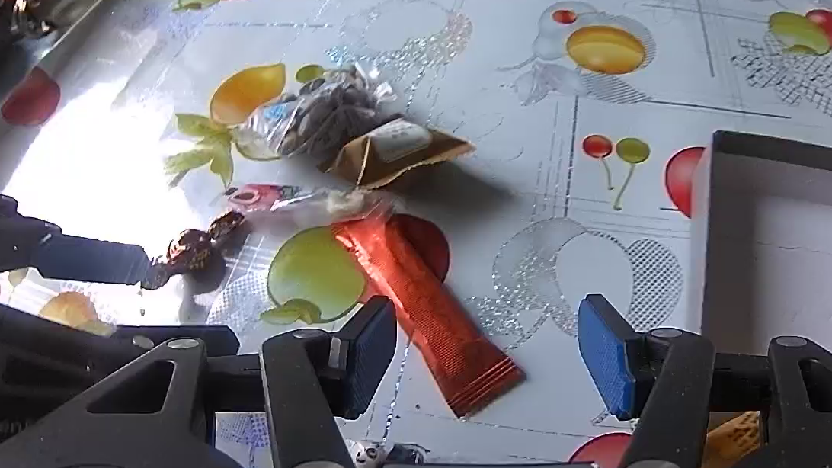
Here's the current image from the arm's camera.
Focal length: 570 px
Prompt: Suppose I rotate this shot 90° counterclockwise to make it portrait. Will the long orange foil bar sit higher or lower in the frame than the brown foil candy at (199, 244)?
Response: higher

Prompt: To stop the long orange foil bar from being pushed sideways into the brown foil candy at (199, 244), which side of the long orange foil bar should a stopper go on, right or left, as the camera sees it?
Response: left

